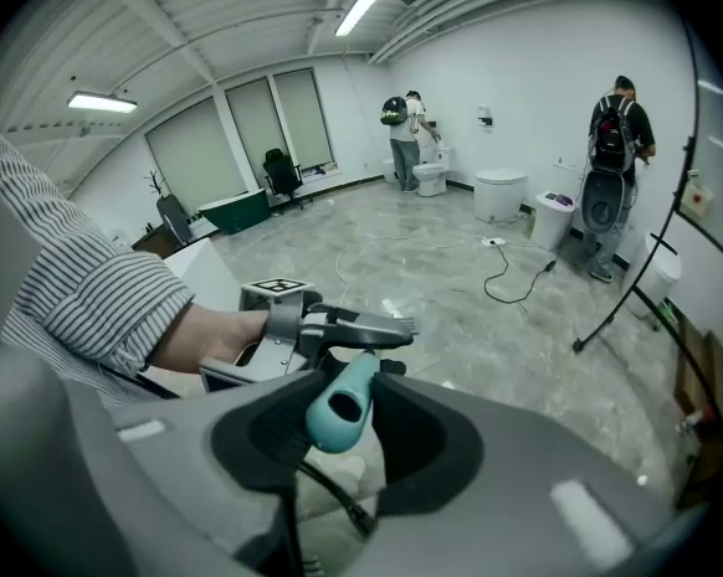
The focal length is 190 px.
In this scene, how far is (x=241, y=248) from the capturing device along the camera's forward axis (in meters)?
2.34

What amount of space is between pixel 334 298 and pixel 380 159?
153.03 inches

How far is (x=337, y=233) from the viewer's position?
2077mm

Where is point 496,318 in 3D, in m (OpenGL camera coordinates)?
(0.788, -0.179, -0.975)

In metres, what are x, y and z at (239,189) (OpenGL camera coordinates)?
(-2.455, 2.006, -3.061)

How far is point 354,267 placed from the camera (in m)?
1.54

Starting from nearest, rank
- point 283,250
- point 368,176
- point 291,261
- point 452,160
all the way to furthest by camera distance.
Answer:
point 291,261 < point 283,250 < point 452,160 < point 368,176

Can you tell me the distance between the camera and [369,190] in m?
3.28

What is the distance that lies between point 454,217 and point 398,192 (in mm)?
1325

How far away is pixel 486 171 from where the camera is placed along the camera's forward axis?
63.83 inches

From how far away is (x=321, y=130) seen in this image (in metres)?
3.05

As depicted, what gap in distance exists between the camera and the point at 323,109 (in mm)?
2768

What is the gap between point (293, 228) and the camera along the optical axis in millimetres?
2460

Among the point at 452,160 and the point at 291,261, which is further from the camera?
the point at 452,160

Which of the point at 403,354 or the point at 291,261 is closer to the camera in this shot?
the point at 403,354

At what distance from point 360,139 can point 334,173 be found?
93.8 centimetres

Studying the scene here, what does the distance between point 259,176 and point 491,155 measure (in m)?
4.05
